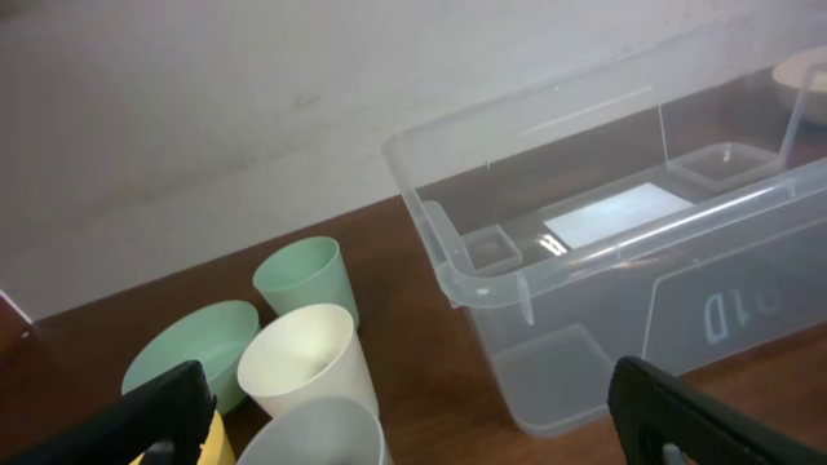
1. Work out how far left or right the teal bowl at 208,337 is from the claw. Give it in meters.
left 0.205
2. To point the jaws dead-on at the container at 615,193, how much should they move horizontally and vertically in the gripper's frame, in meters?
right 0.218 / down 0.088
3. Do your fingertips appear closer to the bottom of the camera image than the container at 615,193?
yes
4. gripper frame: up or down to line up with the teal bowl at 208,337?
down
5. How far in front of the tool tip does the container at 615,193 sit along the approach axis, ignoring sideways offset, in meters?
0.357
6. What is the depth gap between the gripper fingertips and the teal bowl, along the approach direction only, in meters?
0.255
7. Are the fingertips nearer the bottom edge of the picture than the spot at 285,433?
no
